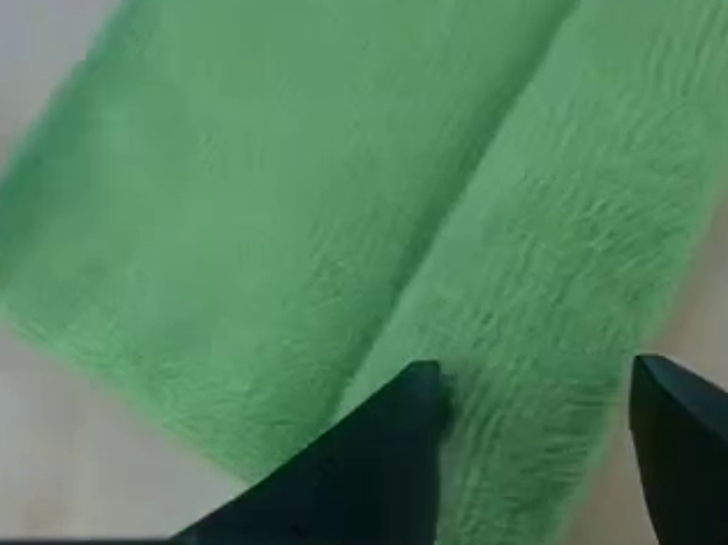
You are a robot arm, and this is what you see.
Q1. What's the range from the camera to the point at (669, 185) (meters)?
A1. about 0.117 meters

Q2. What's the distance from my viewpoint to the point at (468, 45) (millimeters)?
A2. about 135 millimeters

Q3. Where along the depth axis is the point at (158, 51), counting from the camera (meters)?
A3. about 0.154 meters

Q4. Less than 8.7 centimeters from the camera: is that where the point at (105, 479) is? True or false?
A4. false

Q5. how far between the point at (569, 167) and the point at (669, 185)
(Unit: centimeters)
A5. about 1.6 centimeters

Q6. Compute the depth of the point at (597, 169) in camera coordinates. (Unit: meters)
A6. about 0.118 meters

